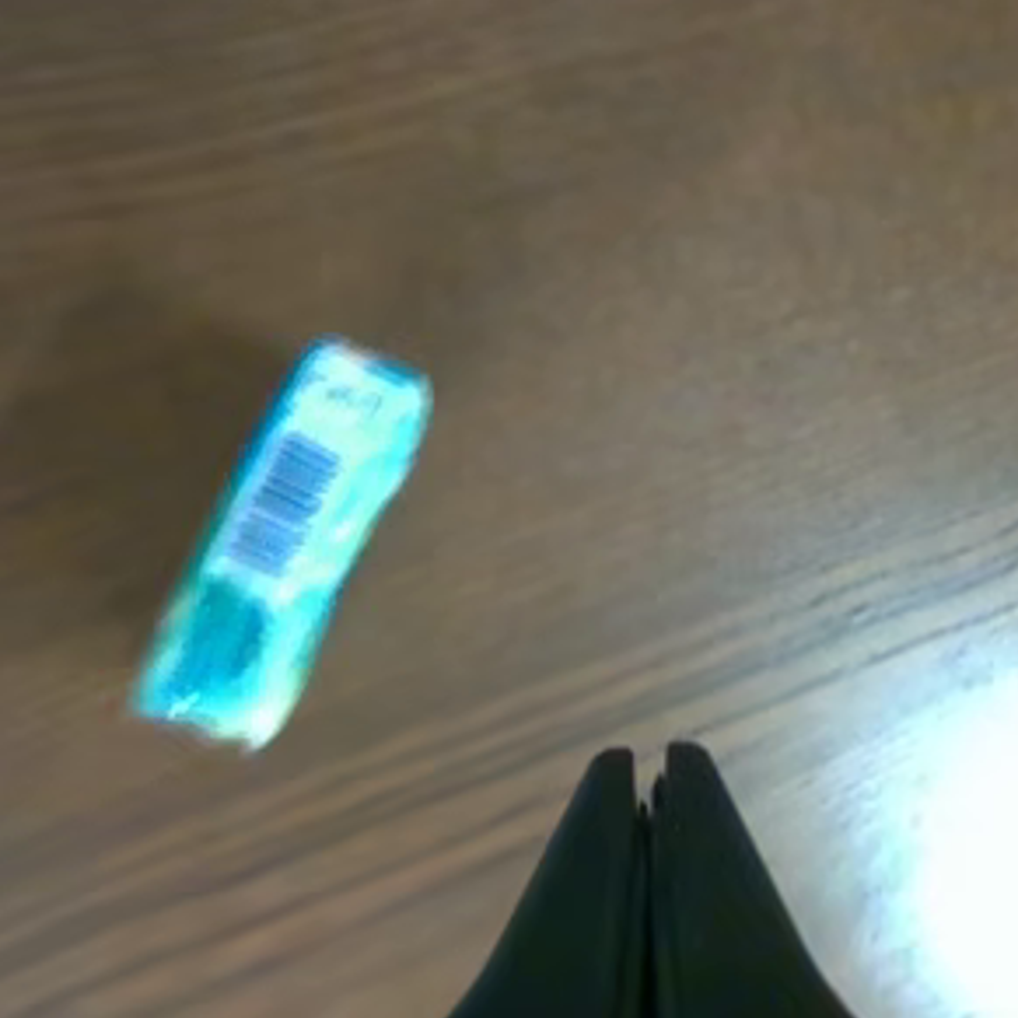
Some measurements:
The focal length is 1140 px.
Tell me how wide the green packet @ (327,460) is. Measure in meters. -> 0.027 m
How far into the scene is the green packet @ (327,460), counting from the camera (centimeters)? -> 21.0 cm
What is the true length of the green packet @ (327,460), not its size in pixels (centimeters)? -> 7.4 cm
